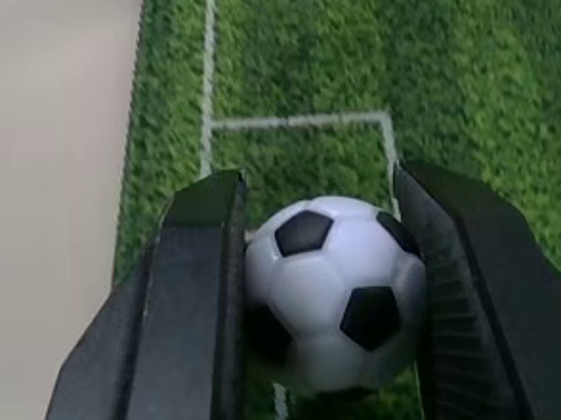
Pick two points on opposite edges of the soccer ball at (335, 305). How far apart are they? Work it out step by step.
Real size ≈ 2.2 cm
Opposite edges: (335, 197), (335, 392)
Size in pixels = 392 − 197 = 195 px
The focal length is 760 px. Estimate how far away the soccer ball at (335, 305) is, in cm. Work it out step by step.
Depth = focal length × real size ÷ size in pixels = 760 × 2.2 ÷ 195 = 8.6 cm
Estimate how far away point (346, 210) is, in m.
0.09
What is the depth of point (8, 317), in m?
0.12
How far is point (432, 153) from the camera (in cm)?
12.3
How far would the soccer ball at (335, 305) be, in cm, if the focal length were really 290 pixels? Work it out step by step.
Depth = focal length × real size ÷ size in pixels = 290 × 2.2 ÷ 195 = 3.3 cm
